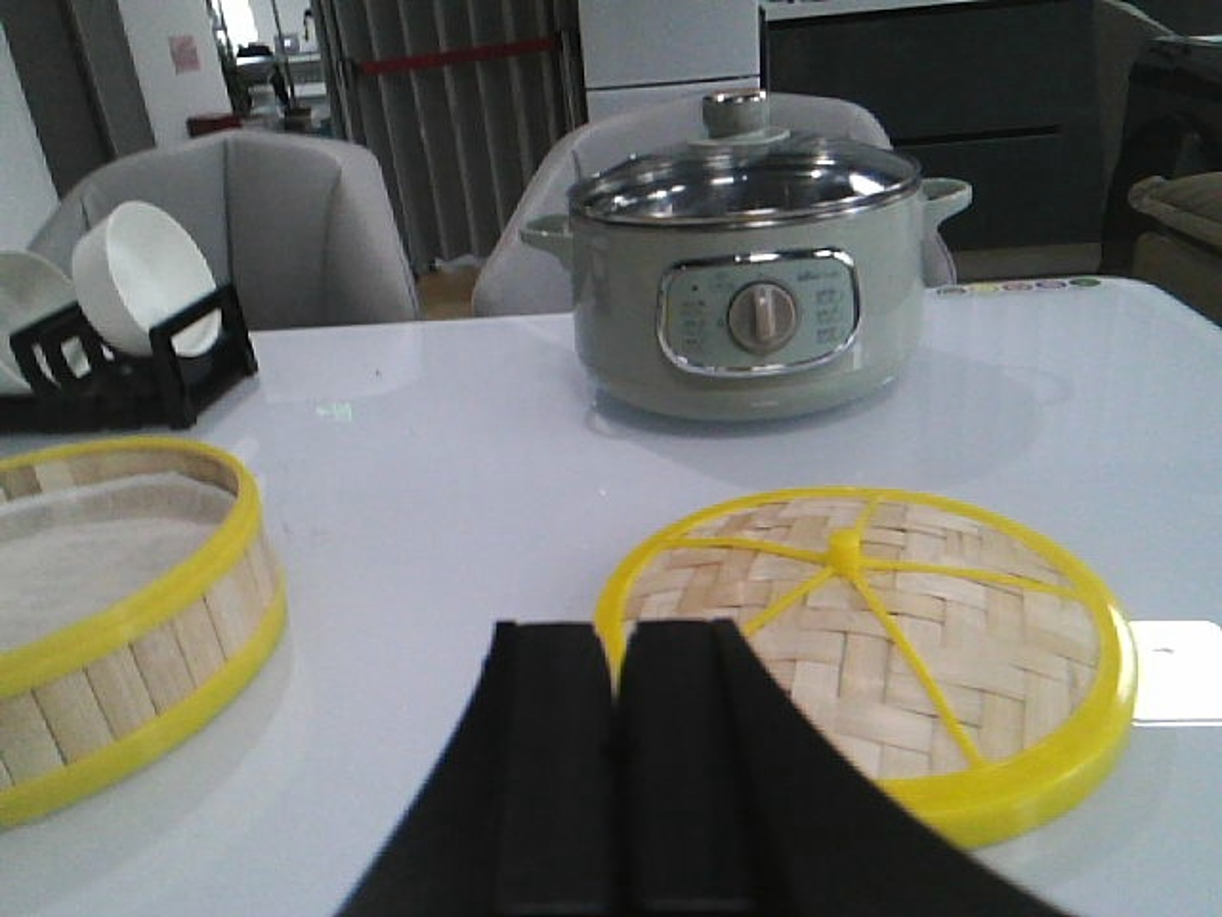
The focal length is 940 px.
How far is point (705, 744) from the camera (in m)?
0.092
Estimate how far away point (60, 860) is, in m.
0.348
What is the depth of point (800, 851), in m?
0.072
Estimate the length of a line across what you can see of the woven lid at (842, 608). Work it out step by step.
Physical size: about 21.3 cm
Edges: (679, 524), (1118, 751)
Apparent size = sqrt((1118 - 679)^2 + (751 - 524)^2) = 494 px
